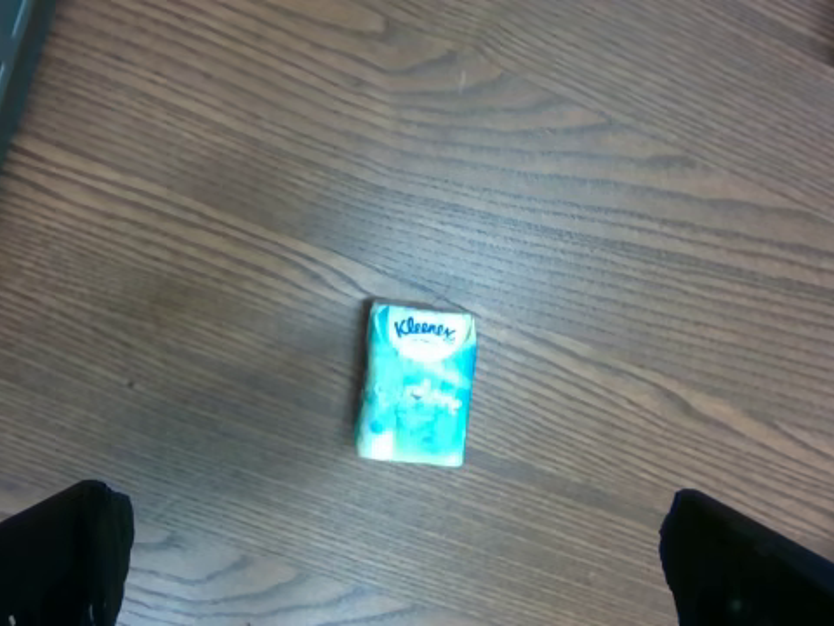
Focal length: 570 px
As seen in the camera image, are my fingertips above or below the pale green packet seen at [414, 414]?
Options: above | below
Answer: below
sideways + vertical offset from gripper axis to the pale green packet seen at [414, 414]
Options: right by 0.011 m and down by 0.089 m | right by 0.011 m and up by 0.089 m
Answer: right by 0.011 m and down by 0.089 m
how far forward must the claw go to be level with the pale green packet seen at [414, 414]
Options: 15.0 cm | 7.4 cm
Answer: 15.0 cm
